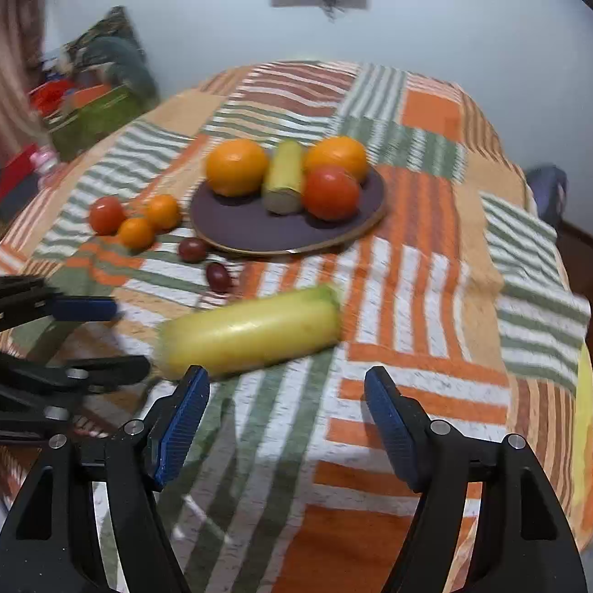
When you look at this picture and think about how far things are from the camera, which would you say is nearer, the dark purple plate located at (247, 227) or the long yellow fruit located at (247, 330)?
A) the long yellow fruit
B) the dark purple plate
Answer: A) the long yellow fruit
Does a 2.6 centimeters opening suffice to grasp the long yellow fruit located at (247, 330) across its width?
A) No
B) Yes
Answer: A) No
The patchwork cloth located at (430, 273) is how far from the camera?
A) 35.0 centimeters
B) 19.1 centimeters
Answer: B) 19.1 centimeters
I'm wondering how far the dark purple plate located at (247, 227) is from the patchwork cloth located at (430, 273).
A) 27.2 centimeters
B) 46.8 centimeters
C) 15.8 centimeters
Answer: C) 15.8 centimeters
